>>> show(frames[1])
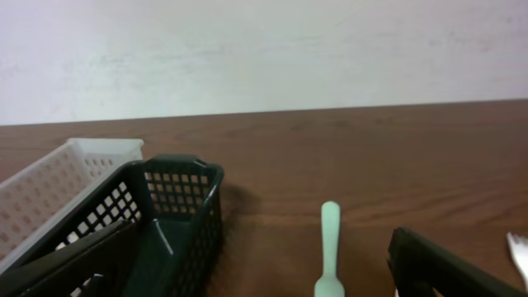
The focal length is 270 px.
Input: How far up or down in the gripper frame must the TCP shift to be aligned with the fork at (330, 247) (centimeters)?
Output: down 14.7
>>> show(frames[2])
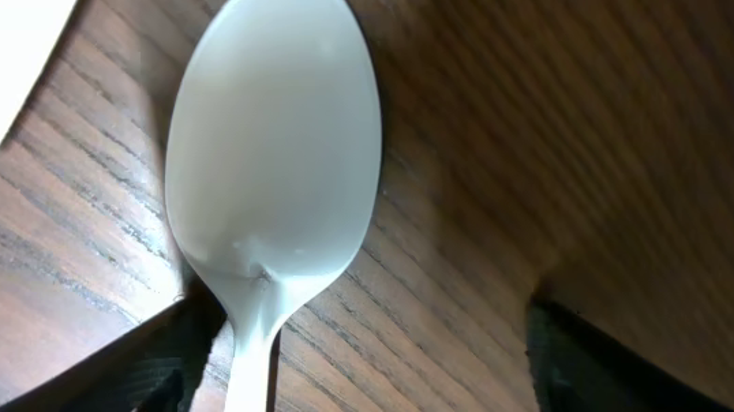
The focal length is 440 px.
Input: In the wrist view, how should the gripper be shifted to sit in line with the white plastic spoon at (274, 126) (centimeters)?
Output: left 1.5 / up 4.4
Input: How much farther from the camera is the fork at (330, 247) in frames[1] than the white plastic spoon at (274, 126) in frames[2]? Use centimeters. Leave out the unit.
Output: 21.1
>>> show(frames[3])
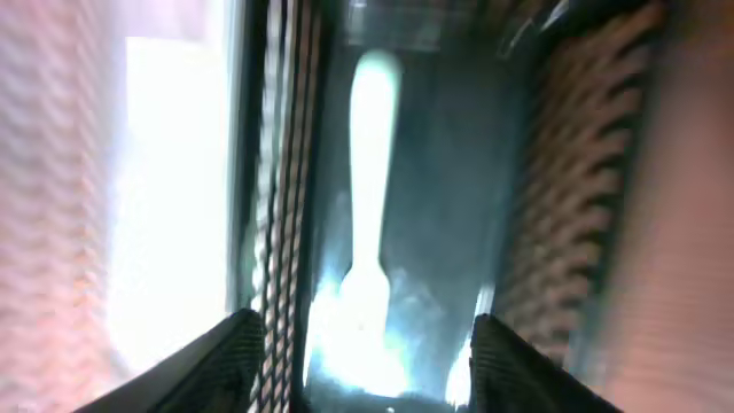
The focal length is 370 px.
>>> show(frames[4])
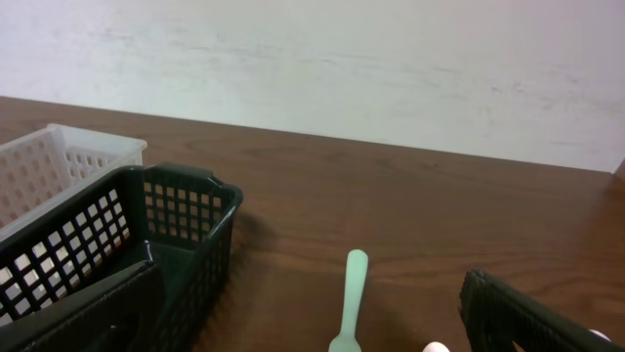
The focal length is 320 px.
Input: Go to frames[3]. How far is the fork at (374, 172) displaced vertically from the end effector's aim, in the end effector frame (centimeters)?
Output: up 0.9
